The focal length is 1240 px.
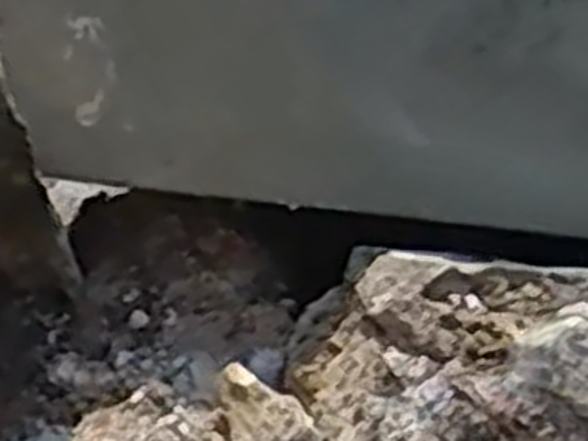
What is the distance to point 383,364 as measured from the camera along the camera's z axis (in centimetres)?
50.6

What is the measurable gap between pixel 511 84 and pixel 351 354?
0.155m

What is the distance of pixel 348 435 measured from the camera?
507 millimetres

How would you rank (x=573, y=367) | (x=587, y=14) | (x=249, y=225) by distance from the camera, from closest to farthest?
(x=573, y=367), (x=587, y=14), (x=249, y=225)

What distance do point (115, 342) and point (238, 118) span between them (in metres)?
0.122

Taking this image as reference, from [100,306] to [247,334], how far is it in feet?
0.263

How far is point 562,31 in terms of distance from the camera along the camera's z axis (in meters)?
0.563

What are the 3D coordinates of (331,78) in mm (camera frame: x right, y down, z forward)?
(18, -69, 598)

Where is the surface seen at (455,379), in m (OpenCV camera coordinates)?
(0.064, 0.063, 0.488)

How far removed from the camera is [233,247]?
2.084 ft

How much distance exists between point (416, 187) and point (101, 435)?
0.609 feet

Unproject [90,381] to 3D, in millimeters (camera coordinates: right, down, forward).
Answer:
(-93, 73, 577)

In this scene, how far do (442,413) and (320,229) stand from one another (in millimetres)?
153

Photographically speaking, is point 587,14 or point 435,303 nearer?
point 435,303

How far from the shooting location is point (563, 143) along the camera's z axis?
58.6cm

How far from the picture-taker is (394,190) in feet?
1.955

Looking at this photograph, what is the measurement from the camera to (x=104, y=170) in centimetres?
61.9

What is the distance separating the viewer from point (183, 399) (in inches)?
22.15

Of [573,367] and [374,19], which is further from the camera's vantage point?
[374,19]

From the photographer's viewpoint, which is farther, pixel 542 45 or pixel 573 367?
pixel 542 45

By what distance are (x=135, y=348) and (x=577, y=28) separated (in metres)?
0.254

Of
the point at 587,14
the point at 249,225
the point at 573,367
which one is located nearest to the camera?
the point at 573,367

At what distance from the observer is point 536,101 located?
587 millimetres
